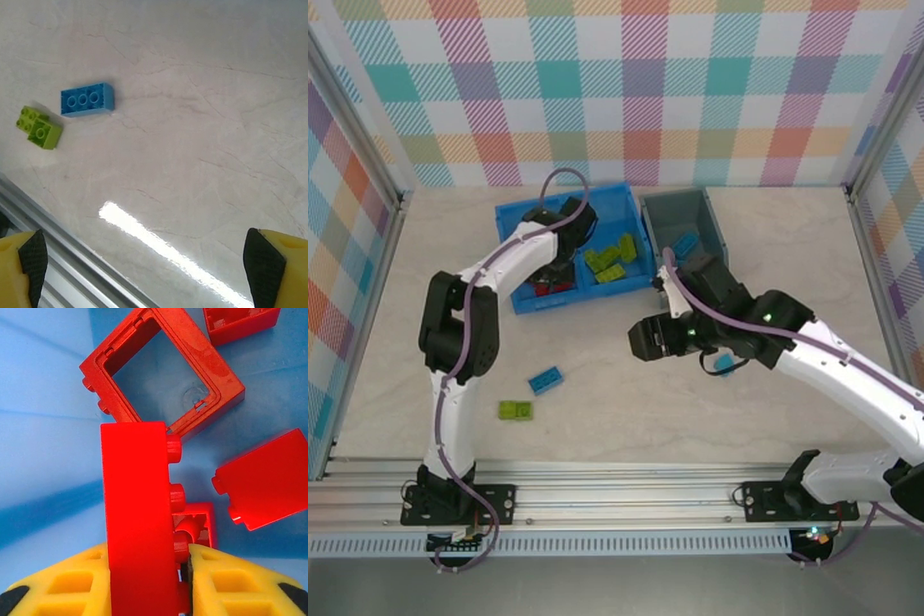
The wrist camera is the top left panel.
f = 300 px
From the fingertips, the distance to the lime green lego at <39, 127> comes to 0.32m.
Depth-wise, along the approach, the blue lego at <87, 99> lies in front of the fingers by 0.26m.
In this image, the blue lego at <87, 99> sits on the gripper's left.
